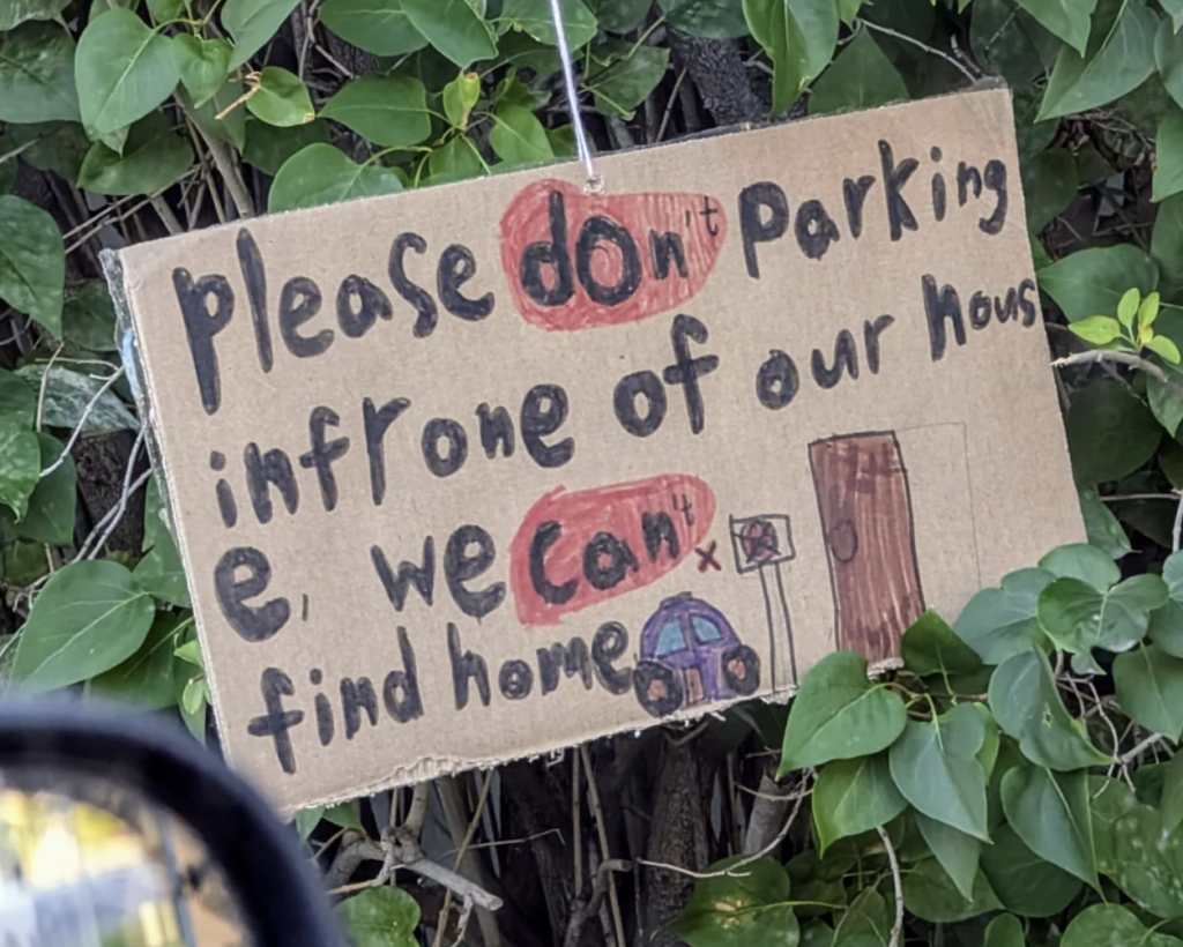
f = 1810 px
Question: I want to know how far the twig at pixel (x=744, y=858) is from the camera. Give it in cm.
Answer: 117.4 cm

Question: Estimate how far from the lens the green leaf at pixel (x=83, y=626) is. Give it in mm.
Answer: 974 mm

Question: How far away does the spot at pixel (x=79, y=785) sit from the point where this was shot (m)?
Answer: 0.506 m

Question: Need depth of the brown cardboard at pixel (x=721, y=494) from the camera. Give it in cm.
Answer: 89.9 cm

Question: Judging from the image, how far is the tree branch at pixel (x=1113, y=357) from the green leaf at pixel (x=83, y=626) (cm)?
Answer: 56.6 cm

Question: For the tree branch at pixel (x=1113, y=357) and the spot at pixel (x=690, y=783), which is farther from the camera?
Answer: the spot at pixel (x=690, y=783)

